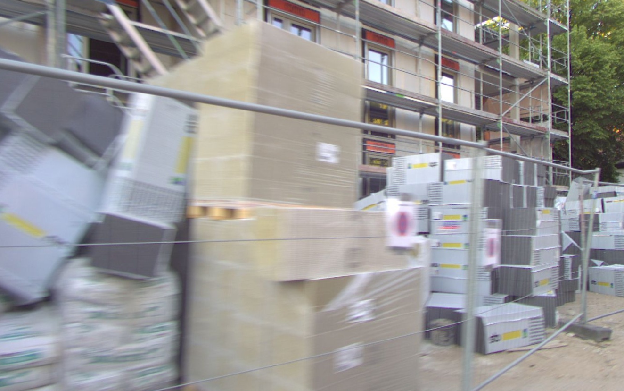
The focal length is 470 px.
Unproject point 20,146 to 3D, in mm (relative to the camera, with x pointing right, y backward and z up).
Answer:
(-2490, -4240, 404)

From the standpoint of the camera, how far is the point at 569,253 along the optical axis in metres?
8.10

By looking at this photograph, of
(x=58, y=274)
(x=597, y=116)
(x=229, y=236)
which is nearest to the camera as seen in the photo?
(x=229, y=236)

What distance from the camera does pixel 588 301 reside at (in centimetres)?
802

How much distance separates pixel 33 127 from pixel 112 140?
1.99 feet

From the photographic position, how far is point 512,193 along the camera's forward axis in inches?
289

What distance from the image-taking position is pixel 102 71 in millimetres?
1767

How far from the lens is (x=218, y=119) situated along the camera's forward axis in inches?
153

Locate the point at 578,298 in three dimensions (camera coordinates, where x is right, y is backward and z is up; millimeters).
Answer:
(4848, -8126, -1800)

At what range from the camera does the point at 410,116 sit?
45.2ft

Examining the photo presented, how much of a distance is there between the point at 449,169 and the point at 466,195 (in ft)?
3.26

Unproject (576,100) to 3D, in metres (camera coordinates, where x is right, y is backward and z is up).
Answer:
(16.19, -27.70, 5.57)

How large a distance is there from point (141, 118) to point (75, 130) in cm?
83

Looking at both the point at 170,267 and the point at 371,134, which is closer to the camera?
the point at 170,267

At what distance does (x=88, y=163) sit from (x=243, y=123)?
6.34 feet

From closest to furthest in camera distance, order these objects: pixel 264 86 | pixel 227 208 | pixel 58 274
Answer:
pixel 264 86 < pixel 227 208 < pixel 58 274

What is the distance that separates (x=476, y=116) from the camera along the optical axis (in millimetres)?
14459

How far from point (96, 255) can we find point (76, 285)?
326 mm

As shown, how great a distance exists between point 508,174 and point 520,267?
4.85ft

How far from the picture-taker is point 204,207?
4.12 meters

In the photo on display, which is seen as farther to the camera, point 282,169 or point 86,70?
point 282,169

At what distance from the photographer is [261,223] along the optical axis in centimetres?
279

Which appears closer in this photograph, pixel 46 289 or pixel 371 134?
pixel 46 289
